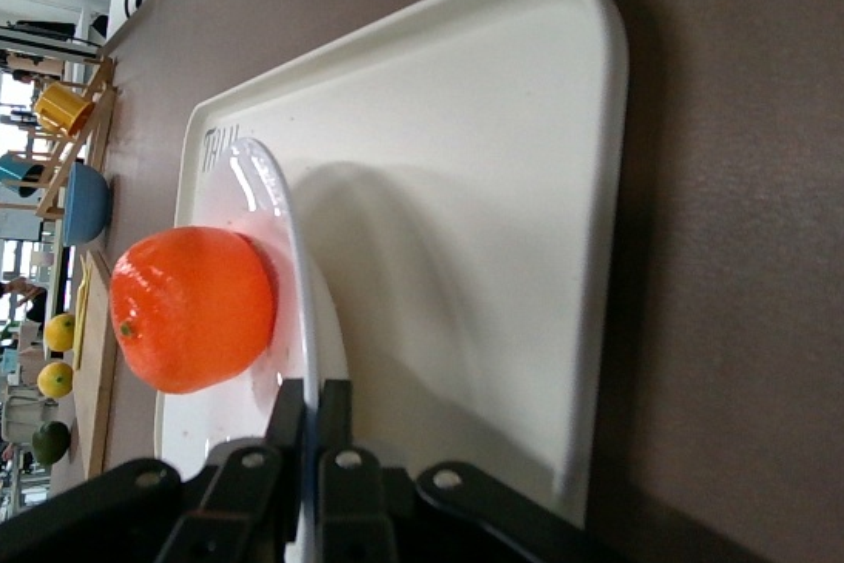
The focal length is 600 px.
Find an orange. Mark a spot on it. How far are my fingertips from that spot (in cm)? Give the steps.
Where the fingertips would meet: at (318, 417), depth ≈ 16.4 cm
Orange: at (190, 289), depth ≈ 23.4 cm
Forward = object depth - fingertip depth = 23.4 - 16.4 = 7.0 cm
Right of the fingertips ≈ -5.4 cm
Down from the fingertips ≈ -2.5 cm
Distance = √(forward² + right² + down²) = √(7.0² + (-5.4)² + (-2.5)²) = 9.2 cm
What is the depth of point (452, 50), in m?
0.191
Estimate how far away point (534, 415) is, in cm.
14.6
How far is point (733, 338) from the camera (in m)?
0.109
